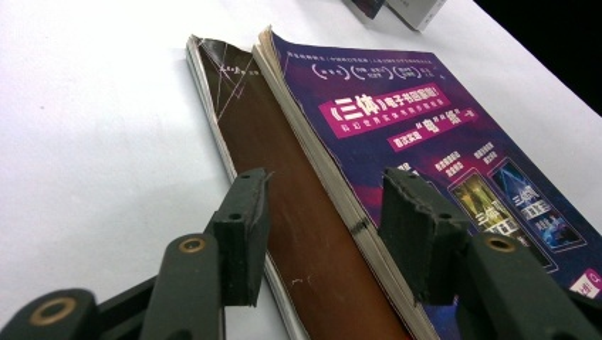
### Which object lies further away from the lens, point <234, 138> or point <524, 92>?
point <524, 92>

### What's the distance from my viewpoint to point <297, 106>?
roughly 16.8 centimetres

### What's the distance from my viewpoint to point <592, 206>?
roughly 26.6 centimetres

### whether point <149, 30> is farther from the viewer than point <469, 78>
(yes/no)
no

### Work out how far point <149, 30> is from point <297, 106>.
roughly 10.2 centimetres

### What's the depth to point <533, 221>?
roughly 18.9 centimetres

